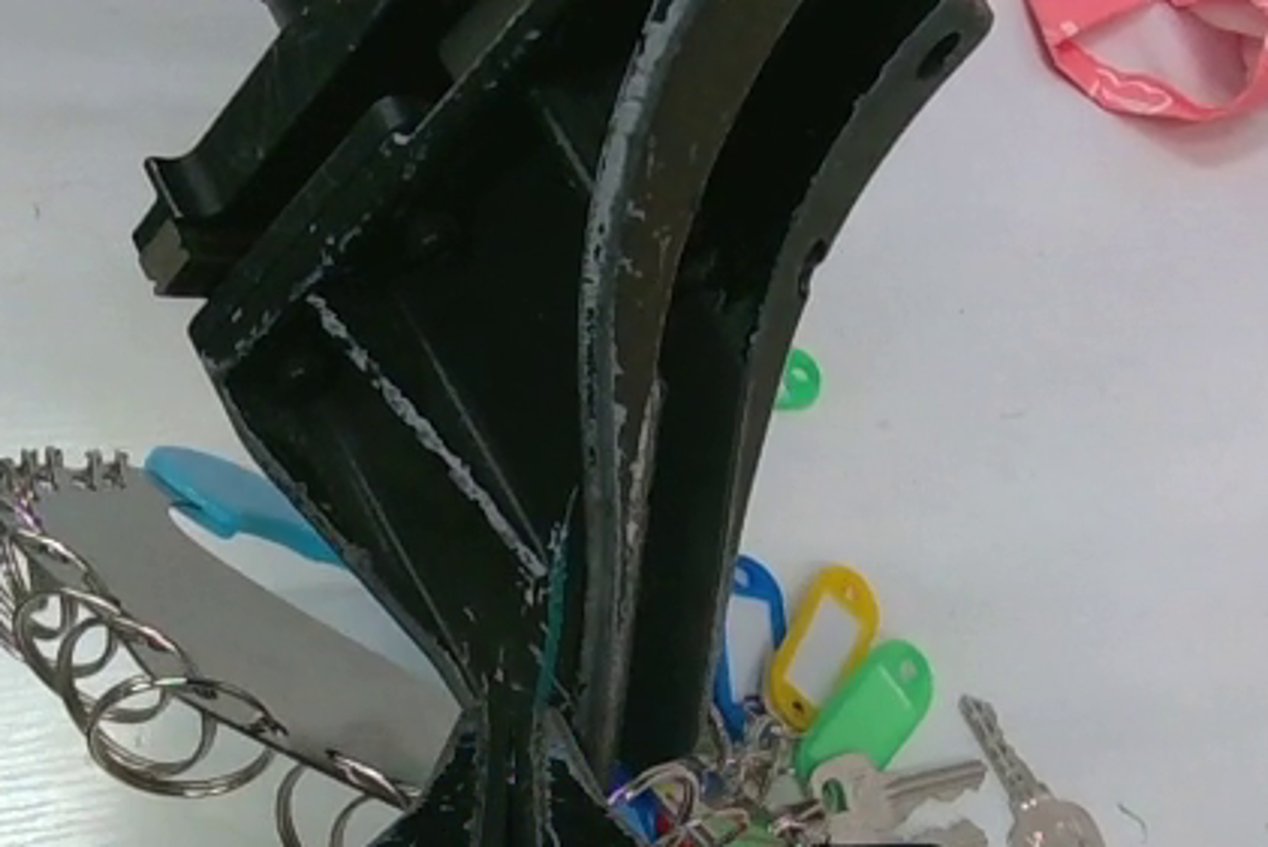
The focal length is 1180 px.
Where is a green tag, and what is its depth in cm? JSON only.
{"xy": [880, 703], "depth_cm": 28.9}
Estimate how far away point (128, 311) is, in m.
0.29
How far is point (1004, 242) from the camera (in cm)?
38.2
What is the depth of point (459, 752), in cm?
12.3
